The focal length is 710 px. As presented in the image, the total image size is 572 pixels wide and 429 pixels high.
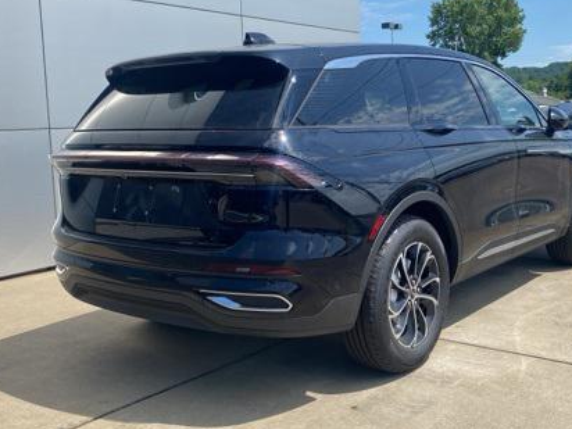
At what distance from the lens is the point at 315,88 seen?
352 centimetres

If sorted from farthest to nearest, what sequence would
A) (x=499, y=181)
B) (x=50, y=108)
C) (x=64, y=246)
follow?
(x=50, y=108), (x=499, y=181), (x=64, y=246)

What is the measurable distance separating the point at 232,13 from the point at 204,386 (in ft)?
18.3

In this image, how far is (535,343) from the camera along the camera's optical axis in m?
4.23

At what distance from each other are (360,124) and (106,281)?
1.52 m

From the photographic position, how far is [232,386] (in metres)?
3.81

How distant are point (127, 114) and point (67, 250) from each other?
0.81 m

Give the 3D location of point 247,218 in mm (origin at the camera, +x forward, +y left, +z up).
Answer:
(3213, 170, -18)

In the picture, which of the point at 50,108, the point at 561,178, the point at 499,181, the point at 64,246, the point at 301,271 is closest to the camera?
the point at 301,271

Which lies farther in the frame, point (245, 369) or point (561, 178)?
point (561, 178)

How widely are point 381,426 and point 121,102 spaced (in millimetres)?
2184

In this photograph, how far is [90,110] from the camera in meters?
4.14

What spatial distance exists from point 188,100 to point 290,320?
1.22 meters

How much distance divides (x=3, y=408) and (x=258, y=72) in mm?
2093

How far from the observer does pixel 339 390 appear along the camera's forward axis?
3.71m

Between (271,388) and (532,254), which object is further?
(532,254)

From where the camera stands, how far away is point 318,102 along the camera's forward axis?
3.52m

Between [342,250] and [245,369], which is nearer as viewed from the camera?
[342,250]

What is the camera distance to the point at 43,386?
12.9 feet

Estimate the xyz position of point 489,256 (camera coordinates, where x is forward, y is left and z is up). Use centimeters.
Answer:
(462, -133, -27)

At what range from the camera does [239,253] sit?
10.5 ft

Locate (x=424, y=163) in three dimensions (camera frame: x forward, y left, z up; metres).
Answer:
(3.91, -0.76, 0.28)

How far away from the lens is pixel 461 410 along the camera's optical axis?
3397 millimetres
